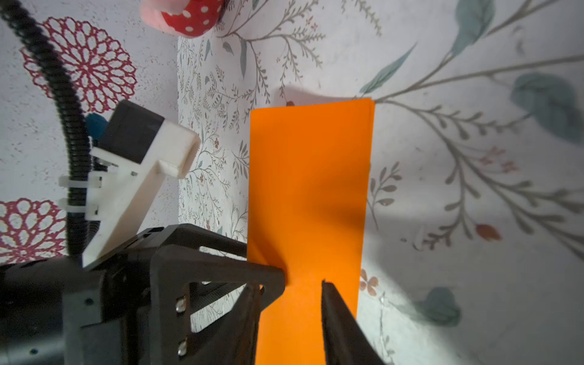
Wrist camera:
- I want to know the distance between the gripper fingertips and the pink plush toy at (175, 13). Tell me briefly.
- That's about 0.247 meters.
- I want to know the distance between the gripper fingertips and the orange paper sheet at (309, 143). Tell me briefly.
- That's about 0.079 meters.
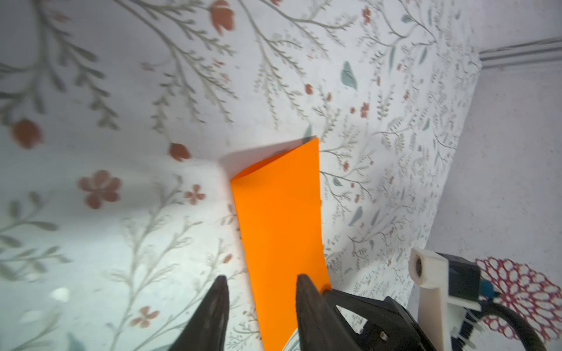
- I want to know the distance between the gripper fingertips and the orange paper sheet at (276, 189). Tell me briefly.
- That's about 0.077 meters.
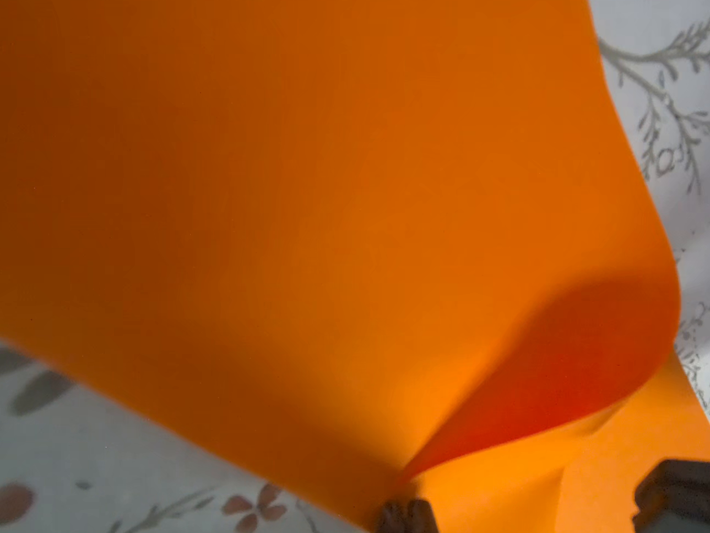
- I want to know the distance between the gripper fingertips and the orange paper sheet at (294, 207). Tell me briefly.
- That's about 0.077 meters.
